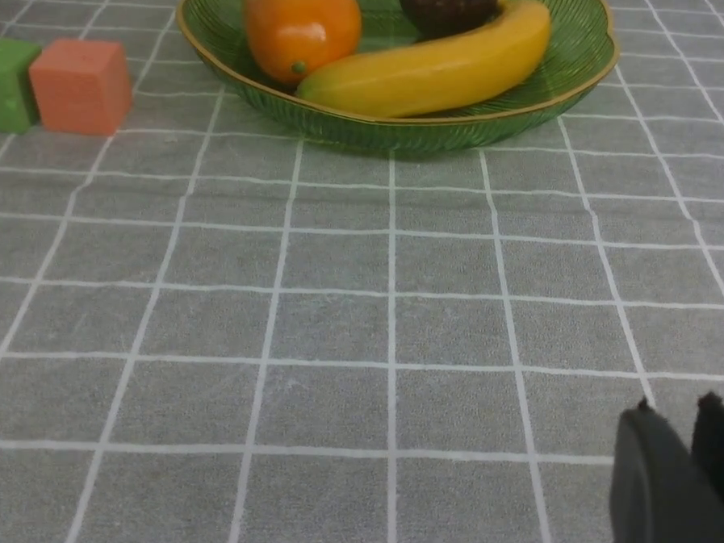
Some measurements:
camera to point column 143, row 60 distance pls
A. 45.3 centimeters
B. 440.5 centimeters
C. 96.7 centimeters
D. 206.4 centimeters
A
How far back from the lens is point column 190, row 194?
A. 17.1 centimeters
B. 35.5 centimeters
B
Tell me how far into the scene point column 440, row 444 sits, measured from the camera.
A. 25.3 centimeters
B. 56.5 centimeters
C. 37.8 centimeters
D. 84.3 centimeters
A
